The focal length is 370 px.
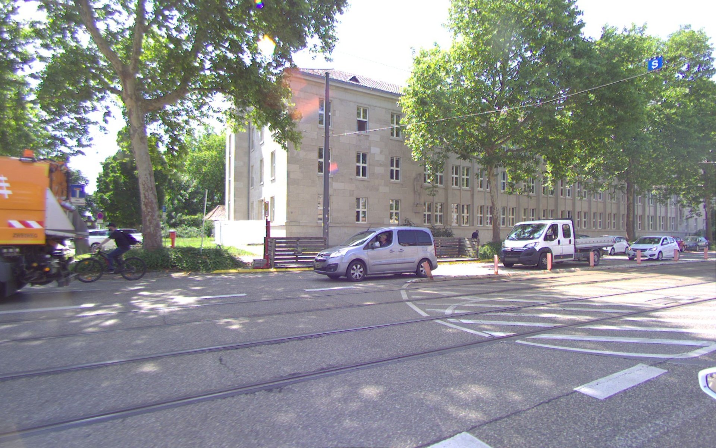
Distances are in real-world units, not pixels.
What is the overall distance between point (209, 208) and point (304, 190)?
3797 centimetres

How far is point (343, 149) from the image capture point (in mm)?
28682

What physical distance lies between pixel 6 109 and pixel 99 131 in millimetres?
4005

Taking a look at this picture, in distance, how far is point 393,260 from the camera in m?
12.2

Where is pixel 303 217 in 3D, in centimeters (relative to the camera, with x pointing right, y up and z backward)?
(-420, 65, -2708)

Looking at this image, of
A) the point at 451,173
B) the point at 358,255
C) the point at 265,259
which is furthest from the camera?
the point at 451,173

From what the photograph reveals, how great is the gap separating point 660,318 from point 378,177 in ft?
81.2

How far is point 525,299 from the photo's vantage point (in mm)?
8071

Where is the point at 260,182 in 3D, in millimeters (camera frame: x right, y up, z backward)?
(-8963, 3795, -32653)

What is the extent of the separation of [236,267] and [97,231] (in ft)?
17.7

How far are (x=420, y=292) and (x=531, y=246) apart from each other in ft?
31.2

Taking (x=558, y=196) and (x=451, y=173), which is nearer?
(x=451, y=173)

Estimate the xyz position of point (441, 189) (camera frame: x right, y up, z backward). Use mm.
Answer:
(7463, 3282, -34029)

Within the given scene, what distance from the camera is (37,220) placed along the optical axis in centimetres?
770

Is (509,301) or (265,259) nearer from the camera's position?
(509,301)

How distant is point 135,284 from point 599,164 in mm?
35707

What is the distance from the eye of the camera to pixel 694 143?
26.0 metres

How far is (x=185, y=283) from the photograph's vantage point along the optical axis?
396 inches

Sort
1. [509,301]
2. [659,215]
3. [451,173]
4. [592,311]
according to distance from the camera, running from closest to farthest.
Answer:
[592,311] < [509,301] < [451,173] < [659,215]

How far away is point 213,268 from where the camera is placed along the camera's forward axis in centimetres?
1423

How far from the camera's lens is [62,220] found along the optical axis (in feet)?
25.7

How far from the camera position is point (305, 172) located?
2715 cm

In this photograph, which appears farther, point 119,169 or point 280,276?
point 119,169
